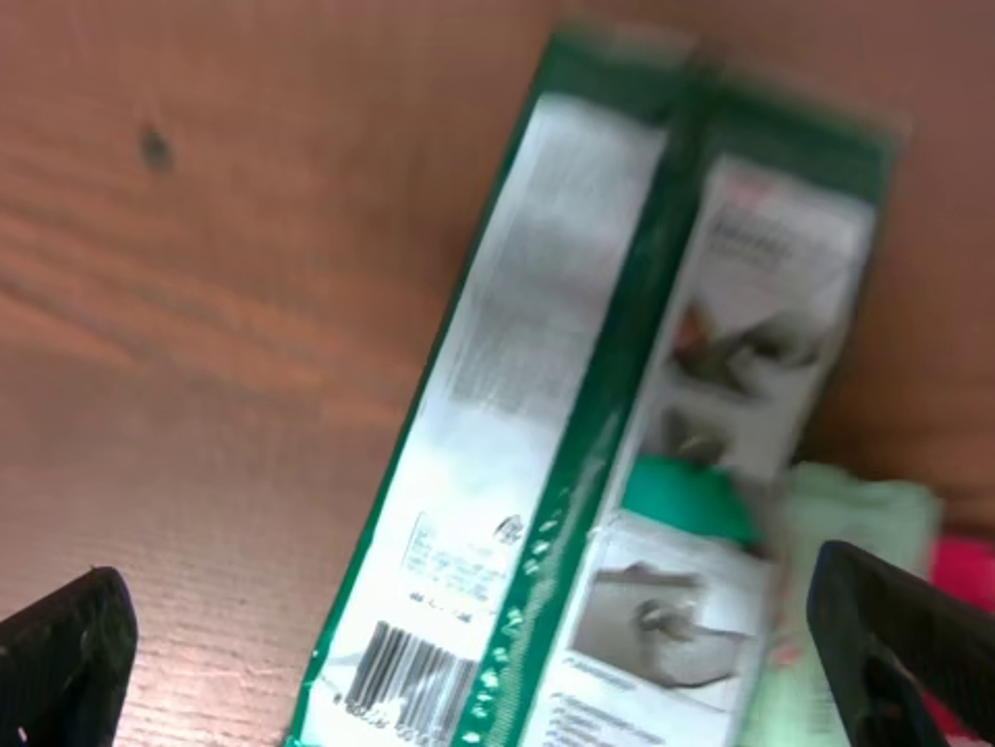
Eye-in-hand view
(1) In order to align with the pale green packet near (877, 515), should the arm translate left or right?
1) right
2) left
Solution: 1
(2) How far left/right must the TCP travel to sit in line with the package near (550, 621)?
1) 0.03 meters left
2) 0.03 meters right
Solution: 2
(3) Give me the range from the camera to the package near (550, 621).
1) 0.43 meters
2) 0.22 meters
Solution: 2
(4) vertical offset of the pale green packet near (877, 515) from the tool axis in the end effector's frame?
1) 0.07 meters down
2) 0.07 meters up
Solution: 1
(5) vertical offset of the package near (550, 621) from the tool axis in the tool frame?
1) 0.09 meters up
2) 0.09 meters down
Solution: 2
